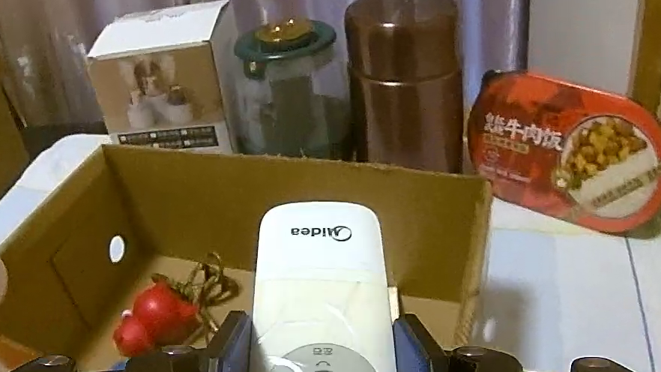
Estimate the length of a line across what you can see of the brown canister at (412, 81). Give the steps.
Physical size ≈ 10.2 cm
Opposite edges: (351, 85), (461, 79)
Size in the image = √((461 − 351)² + (85 − 79)²) = 110 px
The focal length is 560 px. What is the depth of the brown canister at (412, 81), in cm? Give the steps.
Distance = focal length × physical size / size in the image = 560 × 10.2 / 110 = 51.9 cm
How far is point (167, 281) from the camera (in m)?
0.48
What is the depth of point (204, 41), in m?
0.51
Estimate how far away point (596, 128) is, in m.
0.46
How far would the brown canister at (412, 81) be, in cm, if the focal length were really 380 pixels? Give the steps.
Distance = focal length × physical size / size in the image = 380 × 10.2 / 110 = 35.2 cm
